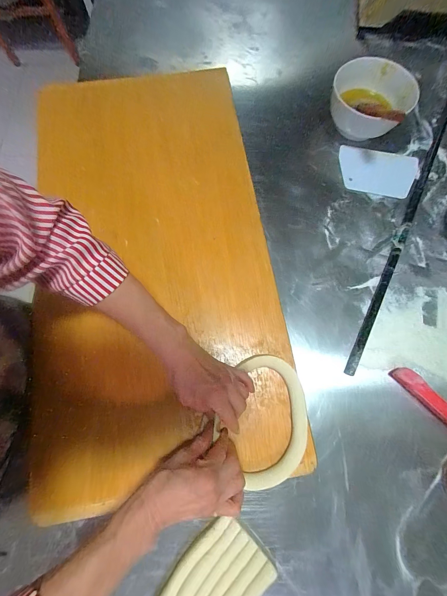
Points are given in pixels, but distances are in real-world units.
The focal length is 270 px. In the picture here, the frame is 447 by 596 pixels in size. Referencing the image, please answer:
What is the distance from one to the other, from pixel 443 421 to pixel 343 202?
0.40m

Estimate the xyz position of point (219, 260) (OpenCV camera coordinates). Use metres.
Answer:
(-0.007, -0.066, 0.472)

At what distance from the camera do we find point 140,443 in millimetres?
394

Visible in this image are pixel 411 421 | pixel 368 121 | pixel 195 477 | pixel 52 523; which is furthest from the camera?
pixel 368 121

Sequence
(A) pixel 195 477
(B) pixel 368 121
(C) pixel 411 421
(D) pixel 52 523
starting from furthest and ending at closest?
1. (B) pixel 368 121
2. (C) pixel 411 421
3. (D) pixel 52 523
4. (A) pixel 195 477

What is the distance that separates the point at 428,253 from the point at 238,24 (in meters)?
0.75

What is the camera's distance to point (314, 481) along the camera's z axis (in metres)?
0.38

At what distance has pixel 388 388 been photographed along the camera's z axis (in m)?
0.41

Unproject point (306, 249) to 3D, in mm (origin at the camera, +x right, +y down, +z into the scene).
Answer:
(149, -88, 480)

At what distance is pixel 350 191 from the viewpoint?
0.52 metres

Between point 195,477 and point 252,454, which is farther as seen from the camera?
point 252,454

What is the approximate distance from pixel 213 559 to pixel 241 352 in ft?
0.87

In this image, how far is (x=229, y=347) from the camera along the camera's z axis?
1.412 ft

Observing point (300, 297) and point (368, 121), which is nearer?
point (300, 297)

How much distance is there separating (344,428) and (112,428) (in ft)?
1.15

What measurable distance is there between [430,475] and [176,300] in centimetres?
46.1

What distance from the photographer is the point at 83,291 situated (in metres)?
0.29

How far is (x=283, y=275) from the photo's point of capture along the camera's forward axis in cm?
46.2

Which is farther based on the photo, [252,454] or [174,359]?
[252,454]

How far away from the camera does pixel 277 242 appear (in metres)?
0.49

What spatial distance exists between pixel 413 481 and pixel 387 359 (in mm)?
171

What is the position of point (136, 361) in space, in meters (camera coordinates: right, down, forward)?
(-0.138, 0.100, 0.420)

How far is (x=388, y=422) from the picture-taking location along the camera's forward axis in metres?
0.40
